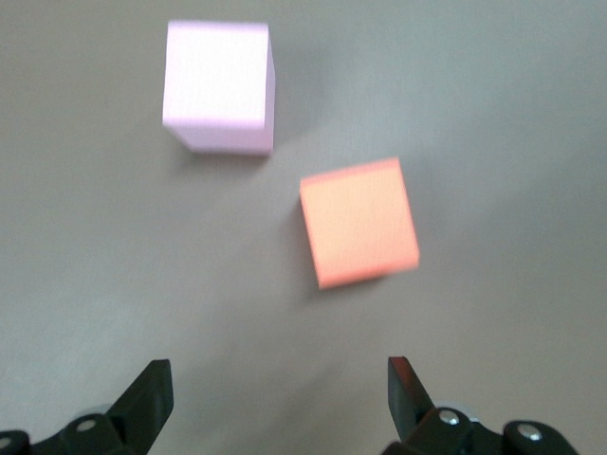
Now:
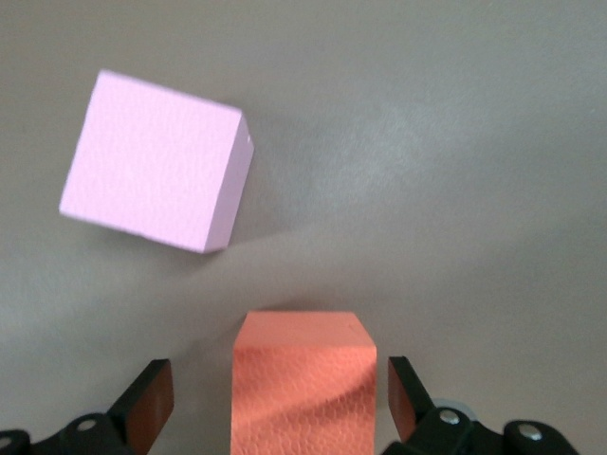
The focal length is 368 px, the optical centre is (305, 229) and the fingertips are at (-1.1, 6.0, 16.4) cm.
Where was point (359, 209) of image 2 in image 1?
[364, 103]
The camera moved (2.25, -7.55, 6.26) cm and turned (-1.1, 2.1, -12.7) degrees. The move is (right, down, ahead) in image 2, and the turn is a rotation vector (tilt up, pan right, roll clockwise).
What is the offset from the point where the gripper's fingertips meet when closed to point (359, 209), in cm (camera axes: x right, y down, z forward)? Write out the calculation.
In image 1: (364, 103)
Lens distortion: small
Corrected for the turn = (364, 103) rotated by (1.1, -2.1, 12.7) degrees = (378, 111)
Shift in y = 111 - 209 = -98 px
Pixels from centre = 111 - 229 = -118 px
Depth = (focal length · move down - pixels from centre · move ahead) / shift = (368 · (-7.55) - (-118) · 6.26) / (-98) = (-2778.4 - (-738.68)) / (-98) = -2039.72 / (-98) = 20.8 cm
Right of the camera = (x - centre x) · depth / focal length = (359 - 305) · 20.8 / 368 = 3.1 cm
Down from the camera = (y - centre y) · depth / focal length = (209 - 229) · 20.8 / 368 = -1.1 cm
From the fingertips = (right, down, depth) - fingertips = (3.1, -1.1, 20.8) - (-1.1, 6.0, 16.4) = (4.2, -7.1, 4.4) cm
Between the fingers? no
